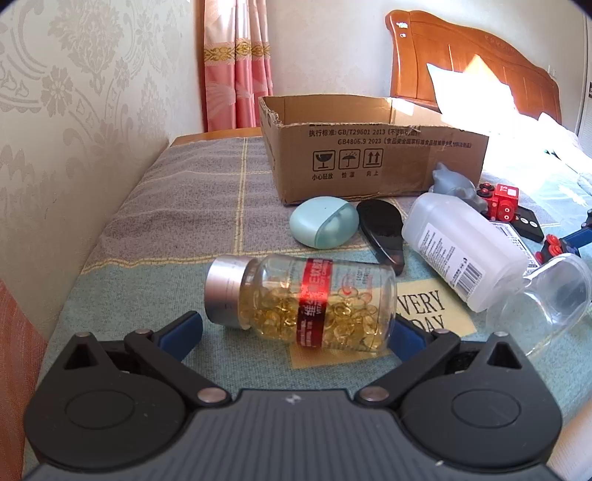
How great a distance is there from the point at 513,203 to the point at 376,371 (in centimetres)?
23.6

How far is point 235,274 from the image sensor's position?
0.126 m

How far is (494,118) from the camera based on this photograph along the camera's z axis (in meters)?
1.135

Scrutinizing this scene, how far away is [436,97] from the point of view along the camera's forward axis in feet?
3.811

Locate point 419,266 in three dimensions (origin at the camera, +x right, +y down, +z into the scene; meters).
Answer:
(0.097, 0.014, 0.195)

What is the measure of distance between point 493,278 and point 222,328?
16.2cm

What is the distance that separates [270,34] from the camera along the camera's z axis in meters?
1.087

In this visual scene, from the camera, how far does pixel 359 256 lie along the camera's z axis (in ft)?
0.669

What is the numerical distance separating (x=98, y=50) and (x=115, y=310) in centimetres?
27.3

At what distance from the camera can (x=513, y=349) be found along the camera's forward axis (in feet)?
0.218

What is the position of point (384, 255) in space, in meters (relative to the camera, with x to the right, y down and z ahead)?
(0.066, 0.005, 0.191)

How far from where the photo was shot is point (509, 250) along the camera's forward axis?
0.459 ft

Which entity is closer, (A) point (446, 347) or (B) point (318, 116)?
(A) point (446, 347)

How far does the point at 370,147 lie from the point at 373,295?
6.48 inches

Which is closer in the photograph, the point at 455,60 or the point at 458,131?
the point at 458,131

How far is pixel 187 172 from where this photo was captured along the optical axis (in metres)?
0.305

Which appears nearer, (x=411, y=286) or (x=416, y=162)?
(x=411, y=286)

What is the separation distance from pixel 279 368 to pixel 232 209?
0.552 ft

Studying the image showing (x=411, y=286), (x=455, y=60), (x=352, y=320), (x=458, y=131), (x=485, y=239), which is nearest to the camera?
(x=352, y=320)

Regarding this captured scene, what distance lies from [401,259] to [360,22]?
61.04 inches

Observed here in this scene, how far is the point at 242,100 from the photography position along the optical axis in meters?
0.821

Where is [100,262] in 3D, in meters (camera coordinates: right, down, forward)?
(-0.162, 0.012, 0.193)

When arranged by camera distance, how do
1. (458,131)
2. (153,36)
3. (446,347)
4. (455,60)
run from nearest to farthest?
(446,347), (458,131), (153,36), (455,60)
